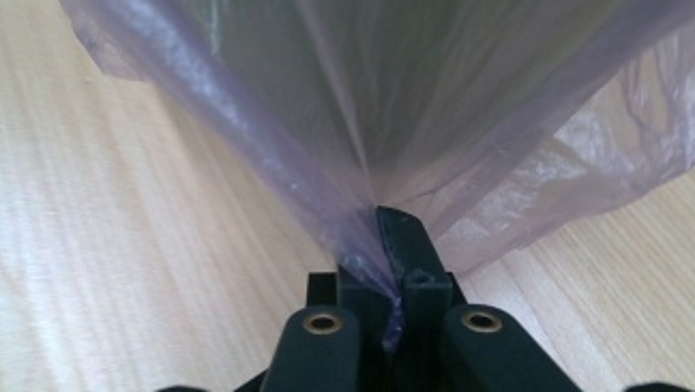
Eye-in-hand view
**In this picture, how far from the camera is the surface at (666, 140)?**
Close to 17.7 cm.

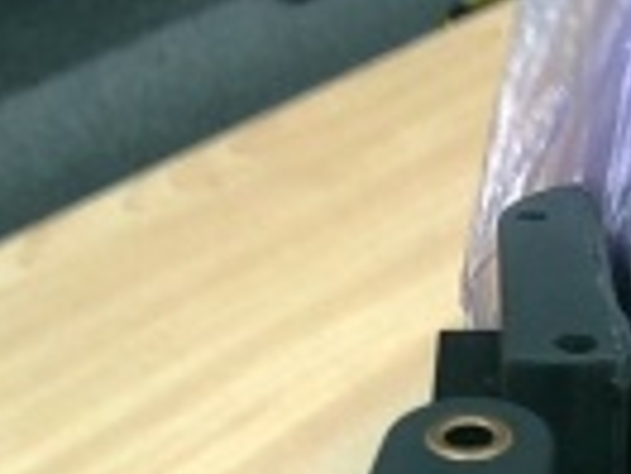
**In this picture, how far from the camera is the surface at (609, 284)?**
Close to 9.0 cm.

